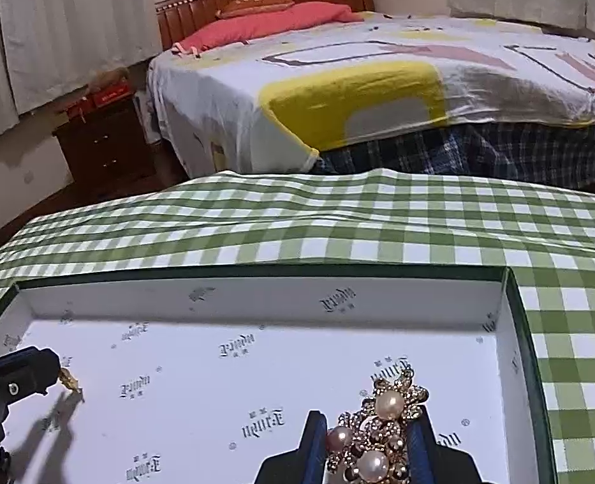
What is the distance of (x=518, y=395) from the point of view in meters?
0.118

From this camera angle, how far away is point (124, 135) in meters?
1.925

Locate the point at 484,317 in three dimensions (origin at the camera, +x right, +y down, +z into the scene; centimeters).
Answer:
(8.6, 3.3, 16.4)

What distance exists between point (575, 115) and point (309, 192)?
0.520 m

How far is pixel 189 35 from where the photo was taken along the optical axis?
6.782 ft

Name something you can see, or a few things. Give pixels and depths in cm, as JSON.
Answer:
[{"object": "gold pearl brooch", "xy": [376, 451], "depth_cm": 10.4}]

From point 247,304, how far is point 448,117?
37.5 centimetres

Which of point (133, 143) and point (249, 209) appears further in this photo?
point (133, 143)

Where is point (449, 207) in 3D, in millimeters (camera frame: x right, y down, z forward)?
(122, -31, 305)

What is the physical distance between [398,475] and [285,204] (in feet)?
0.861

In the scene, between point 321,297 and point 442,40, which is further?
point 442,40

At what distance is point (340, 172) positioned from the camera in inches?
17.11

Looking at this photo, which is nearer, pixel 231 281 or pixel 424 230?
pixel 231 281

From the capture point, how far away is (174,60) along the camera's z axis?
5.508ft

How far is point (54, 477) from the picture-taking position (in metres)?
0.145

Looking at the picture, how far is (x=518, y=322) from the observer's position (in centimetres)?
13.1

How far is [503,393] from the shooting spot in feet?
0.446

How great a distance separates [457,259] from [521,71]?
0.509 m
